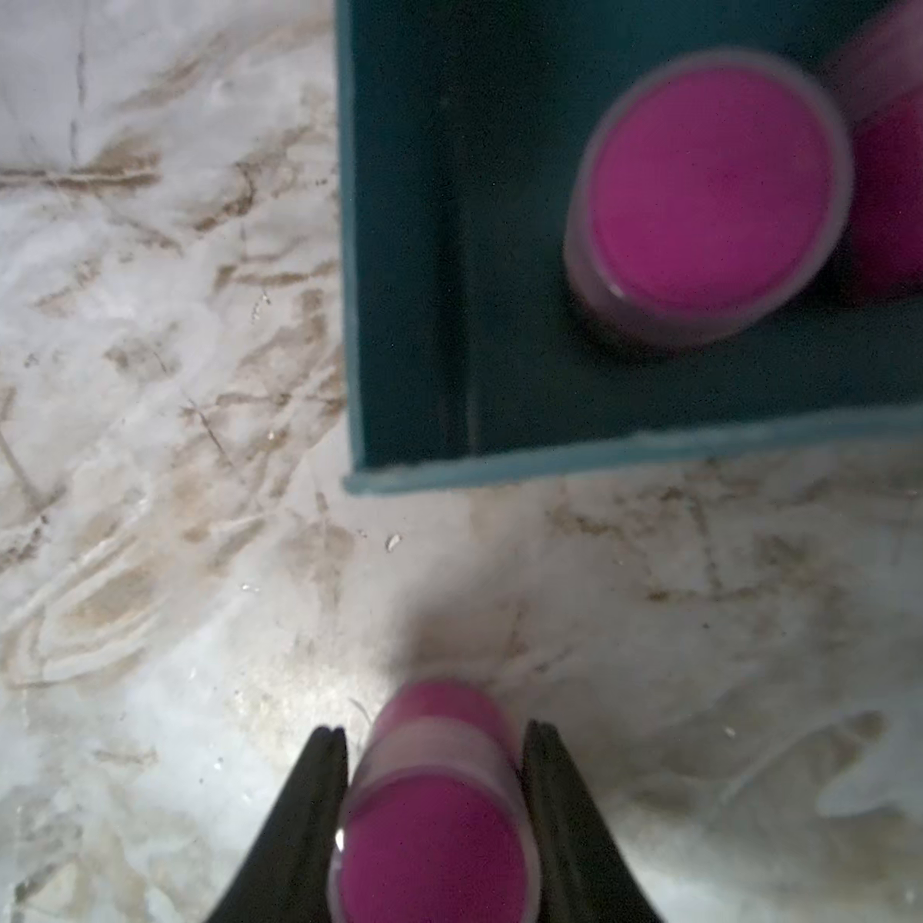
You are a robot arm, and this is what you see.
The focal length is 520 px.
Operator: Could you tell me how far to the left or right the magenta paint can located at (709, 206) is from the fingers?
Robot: 3.5 cm to the right
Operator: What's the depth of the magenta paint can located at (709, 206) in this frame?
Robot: 6.7 cm
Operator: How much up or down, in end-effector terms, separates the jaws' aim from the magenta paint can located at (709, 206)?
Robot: 8.5 cm up
